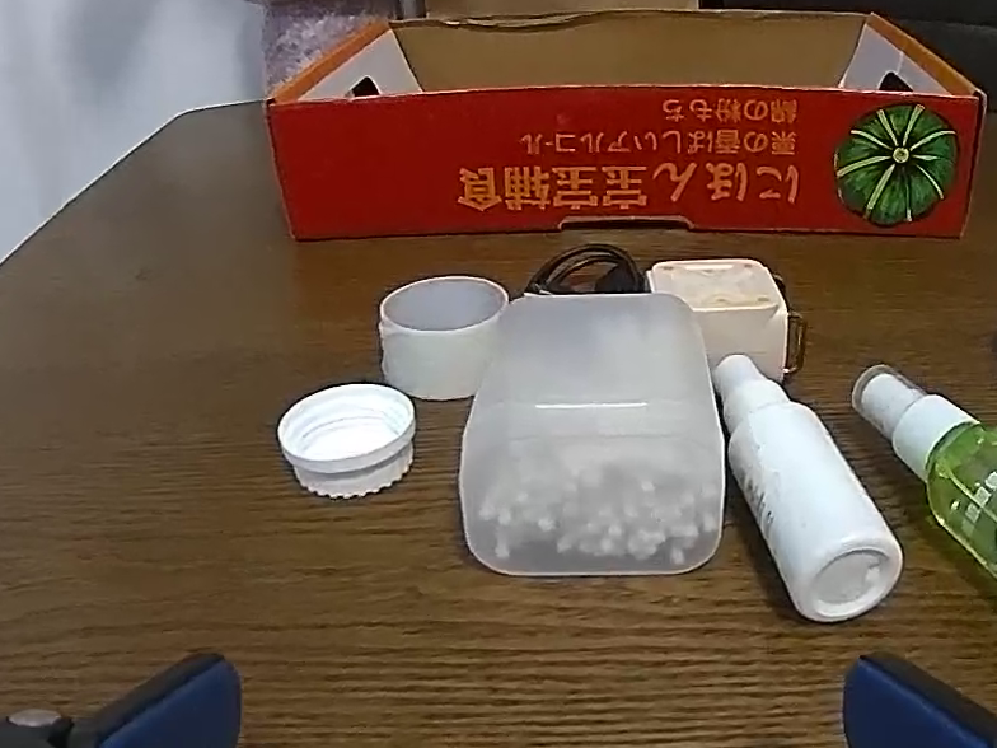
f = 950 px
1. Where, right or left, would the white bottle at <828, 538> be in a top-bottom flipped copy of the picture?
right
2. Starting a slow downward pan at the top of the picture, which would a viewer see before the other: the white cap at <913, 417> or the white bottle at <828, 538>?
the white cap
